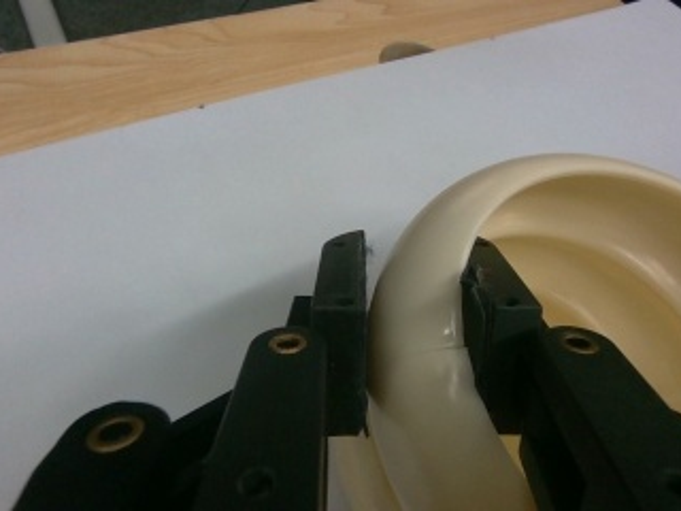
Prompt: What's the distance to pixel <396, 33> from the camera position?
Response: 32.9 centimetres

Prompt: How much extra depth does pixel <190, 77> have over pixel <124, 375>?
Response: 11.2 centimetres

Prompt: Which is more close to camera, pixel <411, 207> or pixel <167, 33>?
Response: pixel <411, 207>

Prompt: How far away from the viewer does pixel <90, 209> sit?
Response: 19.5 centimetres

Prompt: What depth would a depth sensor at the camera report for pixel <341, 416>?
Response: 7.2 centimetres

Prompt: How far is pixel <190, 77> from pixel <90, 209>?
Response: 11.7 centimetres

